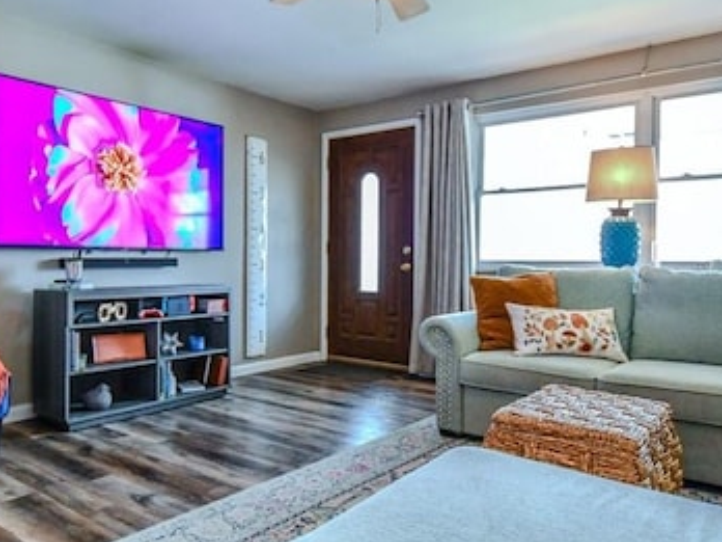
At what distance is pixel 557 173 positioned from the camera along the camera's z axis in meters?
4.48

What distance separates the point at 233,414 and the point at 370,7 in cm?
258

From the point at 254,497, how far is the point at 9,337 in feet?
6.60

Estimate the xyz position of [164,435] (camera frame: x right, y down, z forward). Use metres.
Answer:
(-1.09, 0.90, 3.19)

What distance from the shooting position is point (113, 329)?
362cm

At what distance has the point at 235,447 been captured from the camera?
2.99m

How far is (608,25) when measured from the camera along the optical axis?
11.9 ft

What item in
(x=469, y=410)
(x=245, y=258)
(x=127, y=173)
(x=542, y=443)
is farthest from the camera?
(x=245, y=258)

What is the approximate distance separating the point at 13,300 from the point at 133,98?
1590 millimetres

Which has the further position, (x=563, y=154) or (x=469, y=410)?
(x=563, y=154)

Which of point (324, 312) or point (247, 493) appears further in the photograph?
point (324, 312)

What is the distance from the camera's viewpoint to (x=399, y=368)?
5164 millimetres

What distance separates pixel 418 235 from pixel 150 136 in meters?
2.22

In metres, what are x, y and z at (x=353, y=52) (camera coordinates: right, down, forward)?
(-0.06, -1.53, 4.04)

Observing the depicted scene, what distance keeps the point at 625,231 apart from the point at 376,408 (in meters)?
1.92

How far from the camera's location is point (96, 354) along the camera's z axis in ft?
11.3

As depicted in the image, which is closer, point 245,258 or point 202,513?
point 202,513

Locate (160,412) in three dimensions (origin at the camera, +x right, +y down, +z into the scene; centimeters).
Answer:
(-128, 89, 366)

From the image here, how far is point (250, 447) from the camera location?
9.83ft

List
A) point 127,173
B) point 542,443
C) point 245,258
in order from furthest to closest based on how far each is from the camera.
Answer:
point 245,258
point 127,173
point 542,443

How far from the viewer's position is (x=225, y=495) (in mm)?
2387

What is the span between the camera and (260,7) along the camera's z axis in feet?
10.7

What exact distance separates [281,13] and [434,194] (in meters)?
1.96
